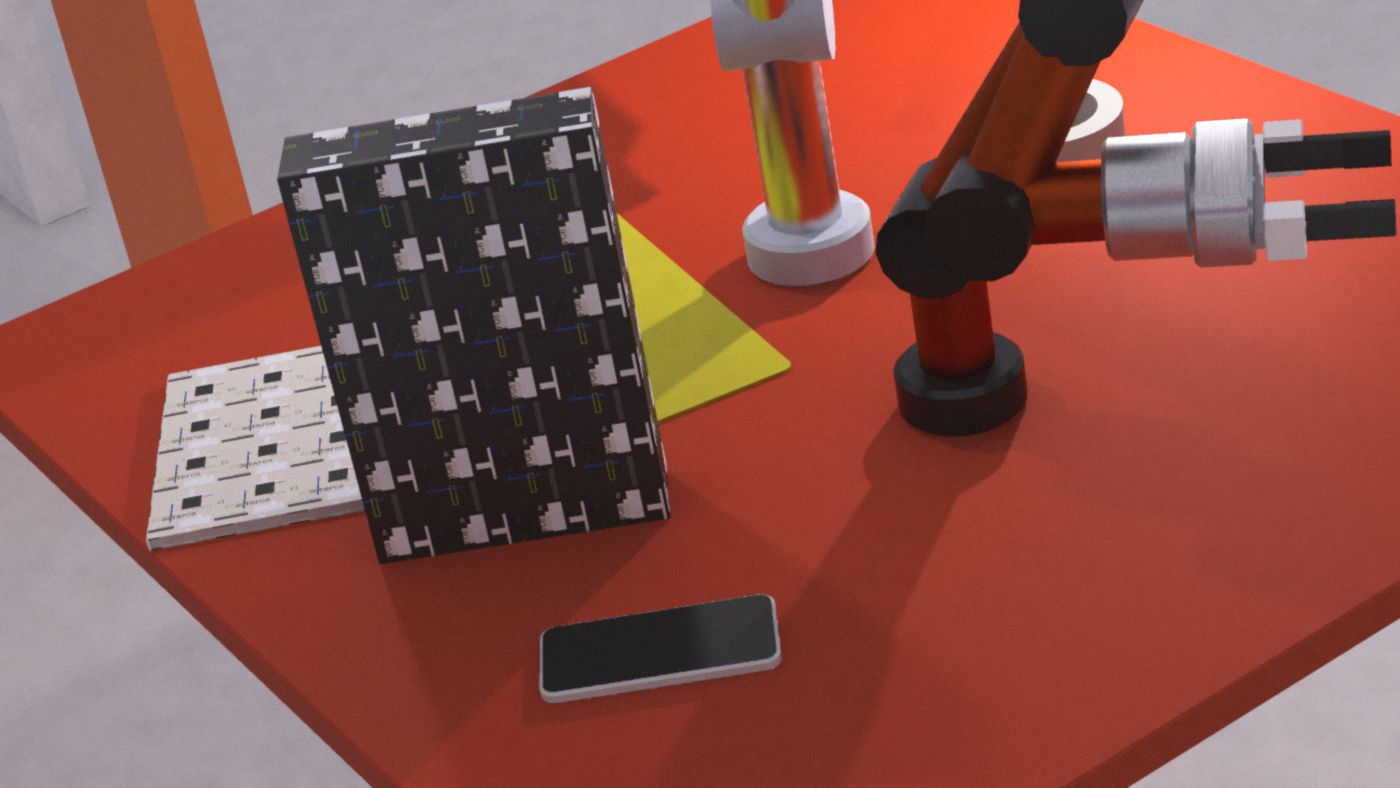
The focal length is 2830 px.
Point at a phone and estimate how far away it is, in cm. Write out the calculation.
Position in the image: (659, 649)
Edge pixels: (540, 667), (777, 630)
Size in the image = √((777 - 540)² + (667 - 630)²) = 240 px
True size ≈ 14.2 cm
Distance = focal length · true size / size in the image = 2830 · 14.2 / 240 = 167.4 cm
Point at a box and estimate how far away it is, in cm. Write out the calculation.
Position in the image: (478, 324)
Edge pixels: (430, 113), (515, 542)
Size in the image = √((515 - 430)² + (542 - 113)²) = 437 px
True size ≈ 28.7 cm
Distance = focal length · true size / size in the image = 2830 · 28.7 / 437 = 185.9 cm
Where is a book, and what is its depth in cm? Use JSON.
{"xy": [250, 450], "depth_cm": 194.9}
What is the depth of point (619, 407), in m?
1.765
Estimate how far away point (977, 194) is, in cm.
168.6
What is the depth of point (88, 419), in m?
2.041
